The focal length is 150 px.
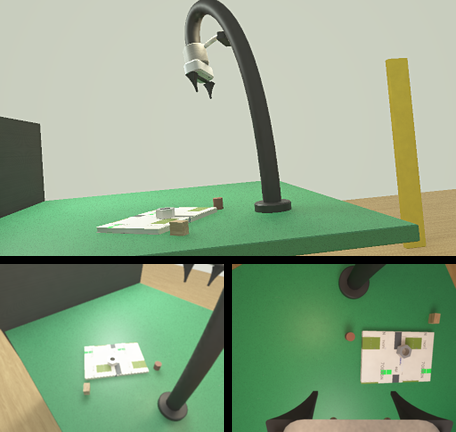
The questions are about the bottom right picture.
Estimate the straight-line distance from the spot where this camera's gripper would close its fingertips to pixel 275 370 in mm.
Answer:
356

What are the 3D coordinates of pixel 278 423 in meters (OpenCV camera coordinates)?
(-0.045, 0.051, 0.103)

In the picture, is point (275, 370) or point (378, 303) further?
point (378, 303)

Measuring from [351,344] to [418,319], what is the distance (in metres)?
0.240

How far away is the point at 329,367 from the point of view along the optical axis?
1.528 ft

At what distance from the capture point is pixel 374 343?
18.46 inches

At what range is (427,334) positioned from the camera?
495 mm

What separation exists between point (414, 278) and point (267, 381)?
0.553 metres

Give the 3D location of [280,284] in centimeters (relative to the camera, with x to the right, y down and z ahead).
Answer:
(-17.7, -17.6, 41.7)

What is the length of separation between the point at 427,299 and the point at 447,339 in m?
0.158

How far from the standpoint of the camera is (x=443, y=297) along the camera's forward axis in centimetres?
50.2

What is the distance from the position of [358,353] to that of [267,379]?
281 millimetres

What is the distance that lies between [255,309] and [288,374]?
0.204m

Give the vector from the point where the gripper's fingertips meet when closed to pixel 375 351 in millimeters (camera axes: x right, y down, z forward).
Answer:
(89, -36, 318)

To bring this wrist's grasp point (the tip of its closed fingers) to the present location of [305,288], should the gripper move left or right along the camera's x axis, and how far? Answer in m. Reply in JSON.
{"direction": "left", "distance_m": 0.120}

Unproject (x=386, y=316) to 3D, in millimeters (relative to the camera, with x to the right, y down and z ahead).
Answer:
(134, -99, 477)

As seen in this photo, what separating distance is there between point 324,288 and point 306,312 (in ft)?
0.283

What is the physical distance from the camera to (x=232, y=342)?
1.355 ft

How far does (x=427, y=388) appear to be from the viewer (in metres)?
0.531

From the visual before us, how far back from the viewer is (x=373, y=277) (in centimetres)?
45.7

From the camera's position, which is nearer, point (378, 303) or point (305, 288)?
point (305, 288)

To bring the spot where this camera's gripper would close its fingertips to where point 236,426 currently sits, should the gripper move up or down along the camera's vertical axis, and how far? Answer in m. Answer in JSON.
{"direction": "down", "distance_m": 0.184}

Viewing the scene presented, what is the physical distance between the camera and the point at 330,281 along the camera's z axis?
1.434 feet

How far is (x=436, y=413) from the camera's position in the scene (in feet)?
1.803
